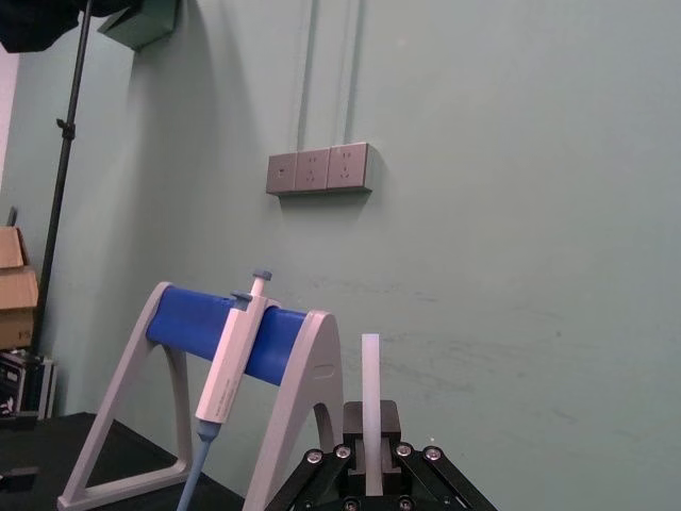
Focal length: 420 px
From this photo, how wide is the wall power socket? 9.2 cm
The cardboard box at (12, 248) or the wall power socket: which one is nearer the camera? the wall power socket
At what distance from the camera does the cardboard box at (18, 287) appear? 151.6 cm
